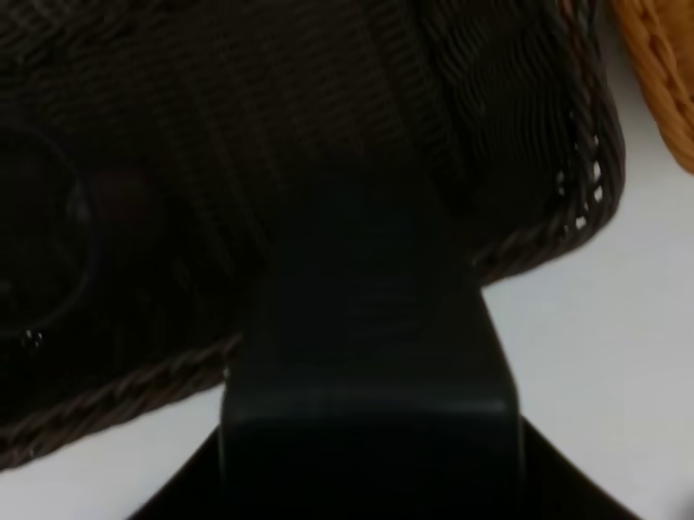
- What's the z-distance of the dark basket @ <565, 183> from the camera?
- 0.241 meters
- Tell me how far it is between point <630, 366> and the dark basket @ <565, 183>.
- 0.128 meters
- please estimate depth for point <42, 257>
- 0.318 meters
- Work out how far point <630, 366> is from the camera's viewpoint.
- 0.324 meters
